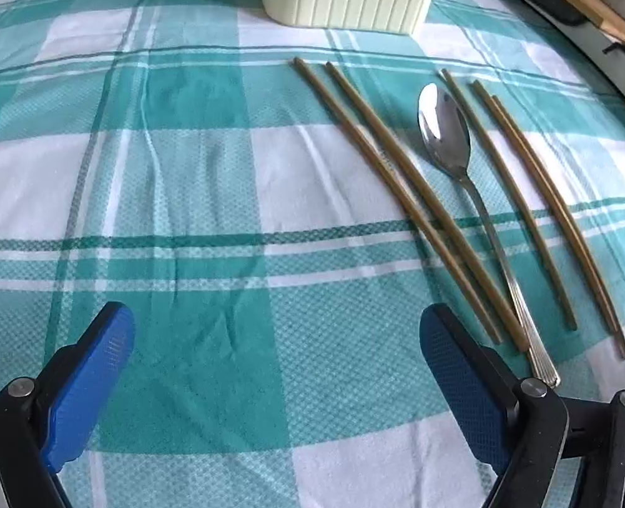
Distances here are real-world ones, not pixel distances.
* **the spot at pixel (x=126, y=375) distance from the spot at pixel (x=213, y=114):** 0.161 metres
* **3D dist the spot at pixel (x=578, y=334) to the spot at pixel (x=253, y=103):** 0.249 metres
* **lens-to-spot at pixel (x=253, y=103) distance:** 0.232 metres
